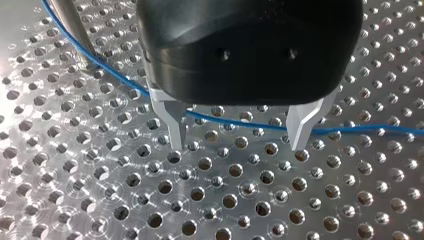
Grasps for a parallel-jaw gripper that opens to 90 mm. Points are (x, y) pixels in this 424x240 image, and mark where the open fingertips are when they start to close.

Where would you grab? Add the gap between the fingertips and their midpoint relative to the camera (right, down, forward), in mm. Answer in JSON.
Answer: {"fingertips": [[228, 141], [232, 108]], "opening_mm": 26, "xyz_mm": [10, -3, 205]}

